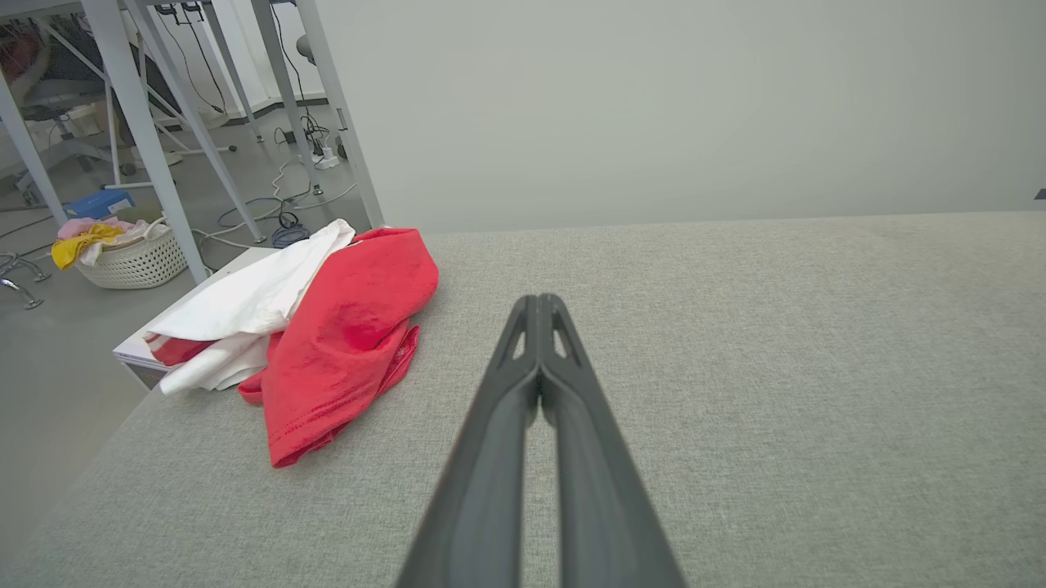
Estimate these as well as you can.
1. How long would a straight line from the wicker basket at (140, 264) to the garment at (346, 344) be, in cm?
120.0 centimeters.
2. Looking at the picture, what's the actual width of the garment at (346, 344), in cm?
8.0 centimeters.
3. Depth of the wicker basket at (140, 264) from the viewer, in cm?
104.1 centimeters.
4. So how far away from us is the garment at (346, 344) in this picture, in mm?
270 millimeters.
